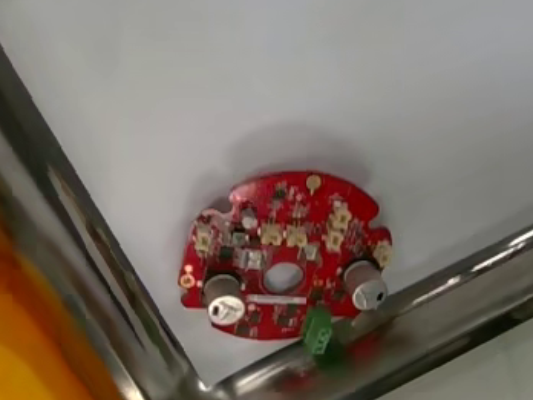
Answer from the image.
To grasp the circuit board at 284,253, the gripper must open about 90 mm.
